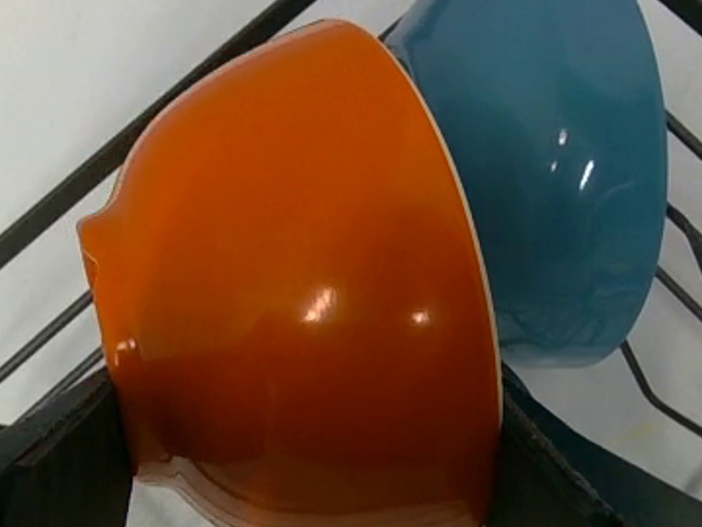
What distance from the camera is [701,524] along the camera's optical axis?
77mm

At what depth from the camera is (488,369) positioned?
11.5 centimetres

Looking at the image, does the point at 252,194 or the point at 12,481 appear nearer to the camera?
the point at 12,481

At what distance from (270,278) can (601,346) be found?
0.345 ft

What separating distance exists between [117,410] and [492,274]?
0.089m

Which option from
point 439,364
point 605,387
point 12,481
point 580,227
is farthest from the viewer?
point 605,387

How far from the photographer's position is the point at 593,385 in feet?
0.892

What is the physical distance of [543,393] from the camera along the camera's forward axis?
27.2 centimetres

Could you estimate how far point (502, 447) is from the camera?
12.2 centimetres

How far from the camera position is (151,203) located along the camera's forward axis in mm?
125

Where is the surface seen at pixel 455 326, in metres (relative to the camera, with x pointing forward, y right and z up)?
(0.113, 0.015, -0.009)

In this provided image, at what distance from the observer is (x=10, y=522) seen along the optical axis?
0.084m

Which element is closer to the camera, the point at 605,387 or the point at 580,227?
the point at 580,227

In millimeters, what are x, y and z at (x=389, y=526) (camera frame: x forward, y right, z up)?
(125, 6, -44)

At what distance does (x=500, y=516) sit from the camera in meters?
0.124

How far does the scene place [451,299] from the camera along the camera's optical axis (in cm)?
11.3

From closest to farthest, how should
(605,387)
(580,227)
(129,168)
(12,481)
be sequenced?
(12,481), (129,168), (580,227), (605,387)

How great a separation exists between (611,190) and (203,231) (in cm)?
9.2

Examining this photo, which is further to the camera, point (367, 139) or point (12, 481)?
point (367, 139)

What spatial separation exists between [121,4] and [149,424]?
251 millimetres

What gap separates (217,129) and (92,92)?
0.704 ft

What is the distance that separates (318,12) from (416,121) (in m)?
0.217

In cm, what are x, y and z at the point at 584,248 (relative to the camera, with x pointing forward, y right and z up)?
(16.9, 5.1, 0.3)
